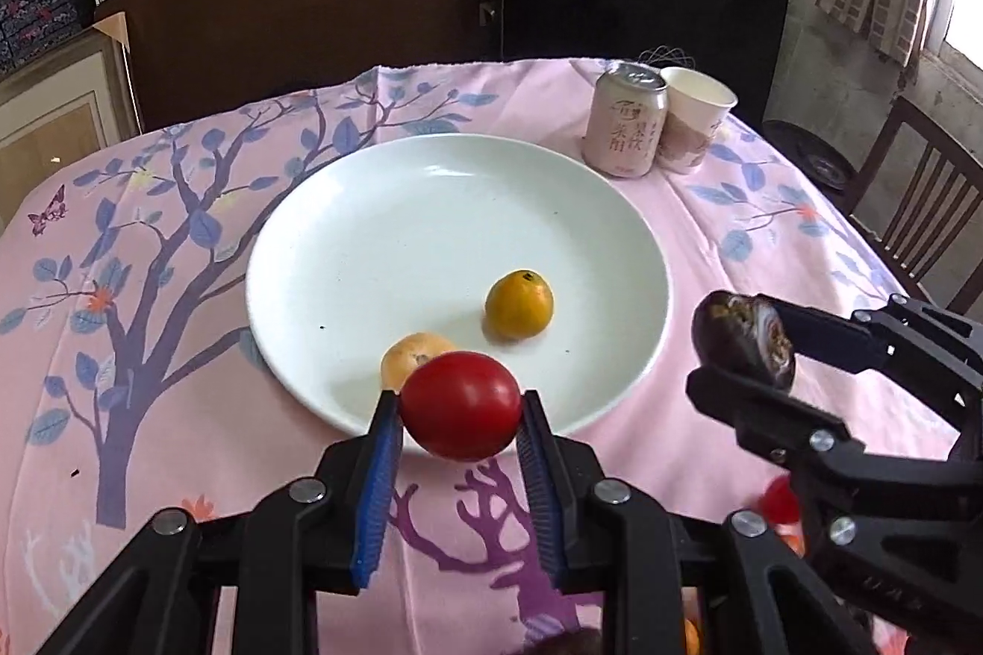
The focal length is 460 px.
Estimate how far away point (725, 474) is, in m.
0.21
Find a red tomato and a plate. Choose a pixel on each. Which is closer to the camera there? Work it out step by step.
Red tomato: pixel (461, 403), depth ≈ 10.6 cm
Plate: pixel (390, 219), depth ≈ 32.3 cm
Depths: 10.6 < 32.3
Closer to the camera: red tomato
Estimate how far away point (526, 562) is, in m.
0.18
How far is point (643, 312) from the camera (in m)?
0.25
